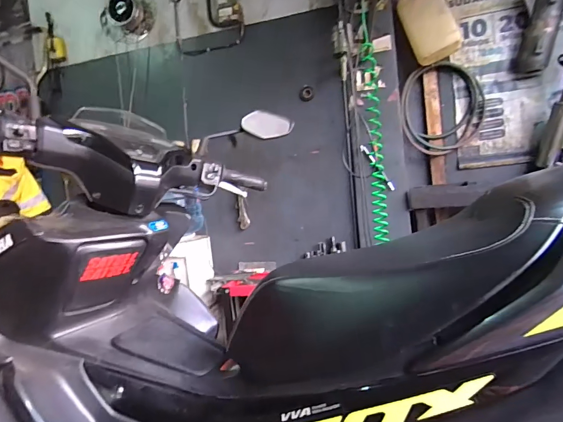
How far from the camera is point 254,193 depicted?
5.619ft

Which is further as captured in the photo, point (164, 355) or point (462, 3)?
point (462, 3)

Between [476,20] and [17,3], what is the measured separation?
2288mm

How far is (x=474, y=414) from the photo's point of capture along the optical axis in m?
0.403

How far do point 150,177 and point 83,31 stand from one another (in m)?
1.628

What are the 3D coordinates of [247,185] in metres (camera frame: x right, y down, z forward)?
(-0.086, -0.064, 0.923)

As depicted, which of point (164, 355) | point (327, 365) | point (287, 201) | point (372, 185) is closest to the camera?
point (327, 365)

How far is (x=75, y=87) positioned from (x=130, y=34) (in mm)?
408

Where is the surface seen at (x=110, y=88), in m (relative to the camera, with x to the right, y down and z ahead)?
(-0.859, -0.617, 1.867)

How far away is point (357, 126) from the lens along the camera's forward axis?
146.3 cm

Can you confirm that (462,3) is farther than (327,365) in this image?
Yes

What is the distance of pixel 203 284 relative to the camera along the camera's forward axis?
160.1cm

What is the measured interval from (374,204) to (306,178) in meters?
0.414

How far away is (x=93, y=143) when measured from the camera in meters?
0.649

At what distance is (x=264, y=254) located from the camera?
1680 mm

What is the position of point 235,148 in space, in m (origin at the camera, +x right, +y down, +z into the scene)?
(-0.220, -0.302, 1.790)

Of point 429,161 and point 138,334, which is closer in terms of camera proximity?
point 138,334

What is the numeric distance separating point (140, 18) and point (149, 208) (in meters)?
1.475

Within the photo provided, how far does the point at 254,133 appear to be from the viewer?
923mm

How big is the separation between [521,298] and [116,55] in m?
2.037

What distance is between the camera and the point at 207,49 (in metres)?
1.750

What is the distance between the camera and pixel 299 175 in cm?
175.3

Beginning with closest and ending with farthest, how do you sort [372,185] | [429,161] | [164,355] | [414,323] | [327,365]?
[414,323]
[327,365]
[164,355]
[372,185]
[429,161]
